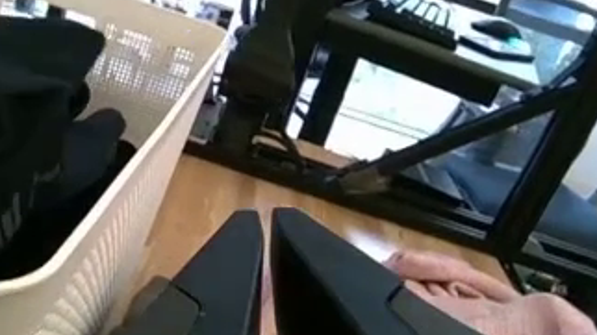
1. Pick the farther one: point <490, 67> or point <401, 217>.
Point <490, 67>.
2. From where the camera sits, does point <568, 154> lie nearer than point <551, 15>?
Yes.
3. How far apart are point <551, 15> and point <571, 97> in real space, point to point? [millimeters] A rough figure will do.
1597 mm.
4. depth check: point <317, 293> vs point <571, 97>, which is farther
Point <571, 97>.
5. How far off is point <290, 143> from whoever took this picture? [millimeters] A rough figure will do.
823 mm.
6. Kindly provide the distance between point <317, 293> and point <290, 143>. [millimeters] A rough figure will do.
749 mm.
